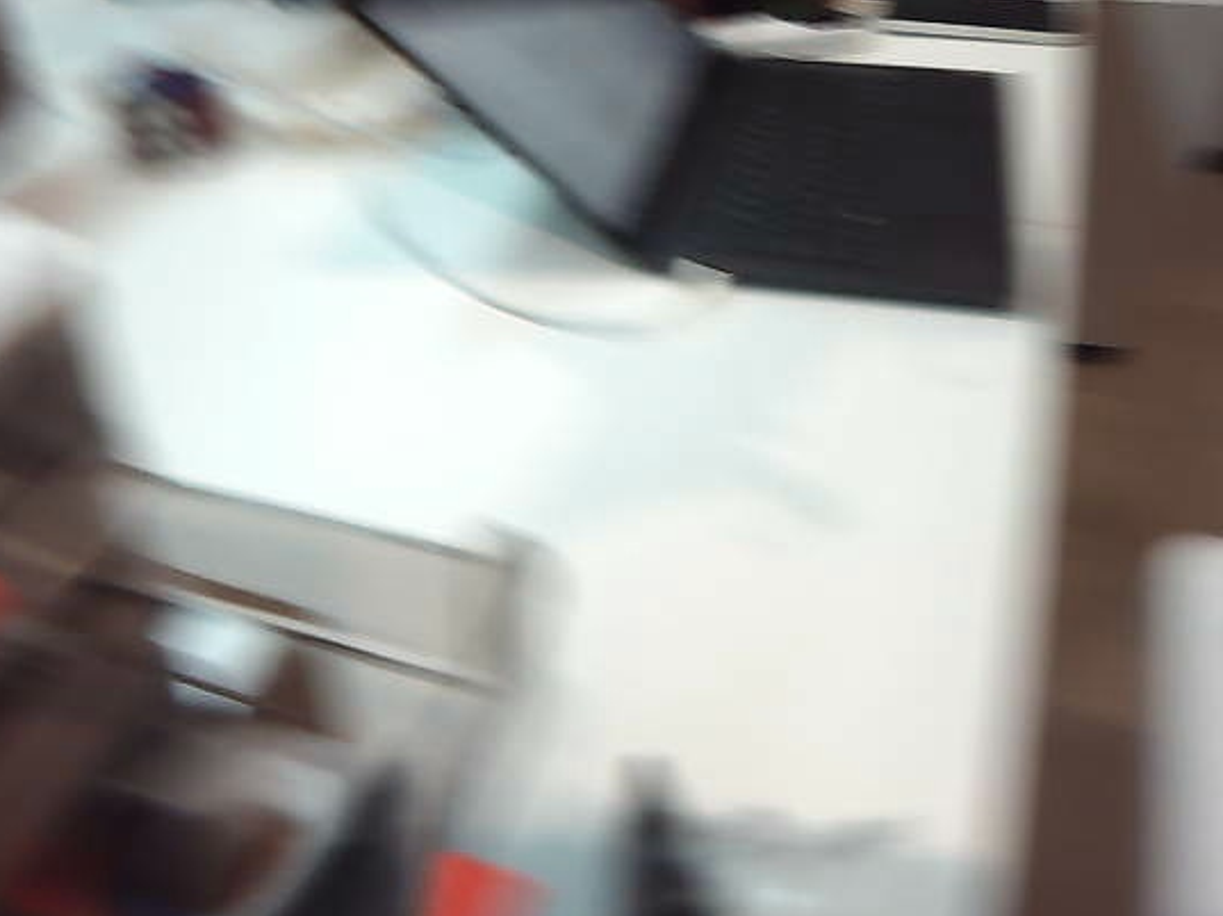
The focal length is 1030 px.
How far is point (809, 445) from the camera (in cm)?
50.4
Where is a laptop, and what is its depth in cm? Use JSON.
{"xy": [846, 178], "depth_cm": 69.0}
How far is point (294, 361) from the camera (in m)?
0.570
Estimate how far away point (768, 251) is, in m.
0.622
